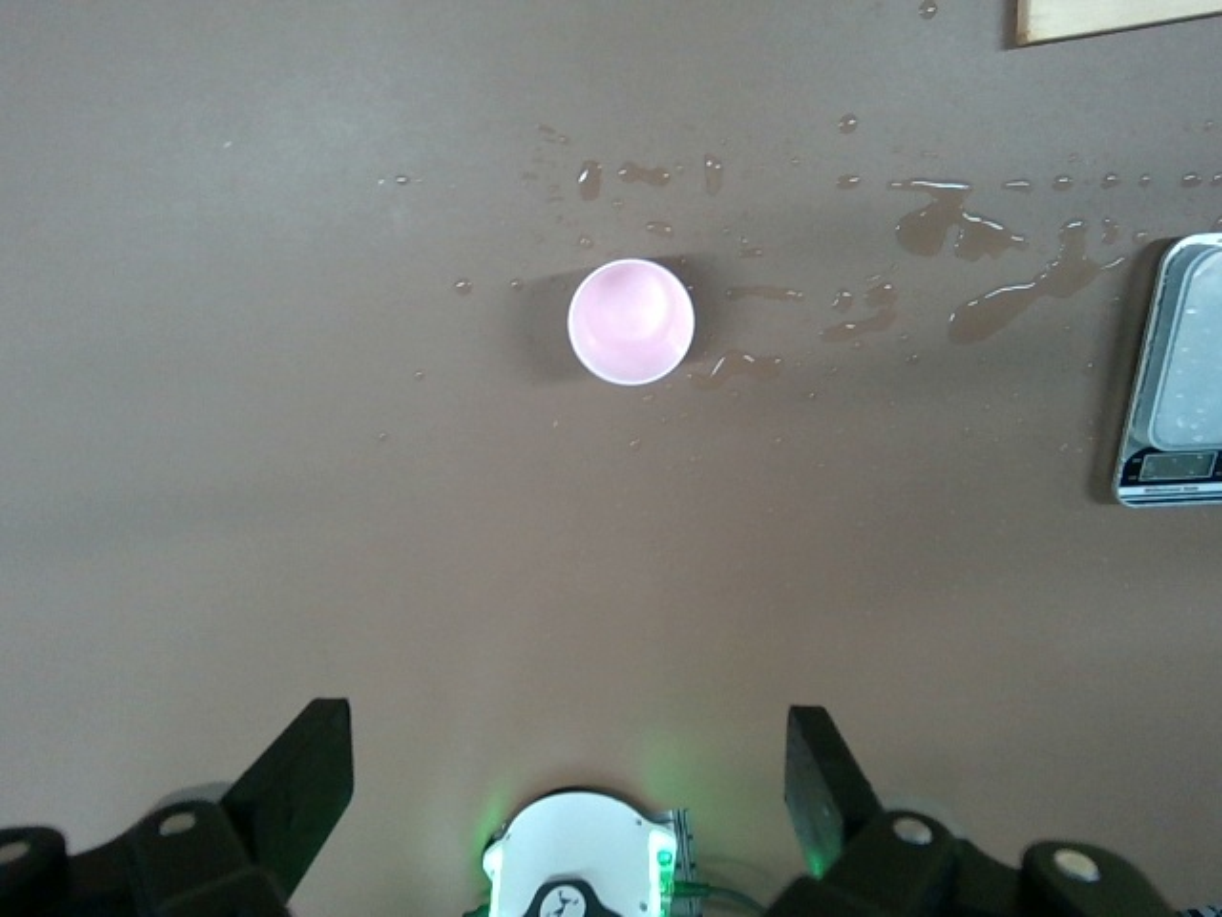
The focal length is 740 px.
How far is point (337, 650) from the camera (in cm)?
64.3
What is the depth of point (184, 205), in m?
0.504
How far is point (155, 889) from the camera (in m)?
0.089
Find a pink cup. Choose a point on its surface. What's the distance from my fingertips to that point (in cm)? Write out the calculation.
Where the fingertips would meet: at (570, 746), depth ≈ 16.4 cm
Pink cup: at (631, 314), depth ≈ 49.5 cm
Ahead = object depth - fingertip depth = 49.5 - 16.4 = 33.1 cm
Right of the fingertips ≈ 2.0 cm
Down from the fingertips ≈ -16.4 cm
Straight-line distance = √(ahead² + right² + down²) = √(33.1² + 2.0² + (-16.4)²) = 37.0 cm
